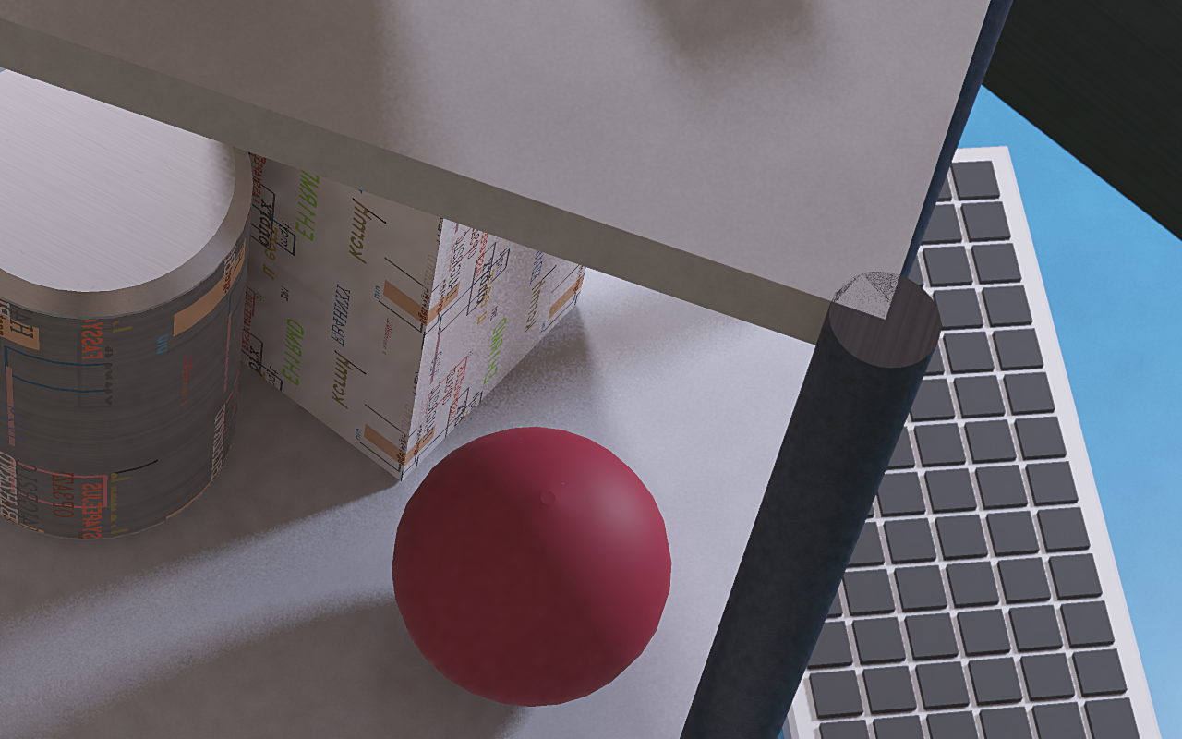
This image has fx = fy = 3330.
The range from the camera to the surface at 798,648 is 62.3 centimeters.
Of the two, the ball at 531,566 and the surface at 1176,181, the farther is the surface at 1176,181.
Looking at the surface at 1172,522 and the surface at 462,97, the camera sits closer to the surface at 462,97.
The scene depth at the surface at 295,479 is 83.7 centimeters.
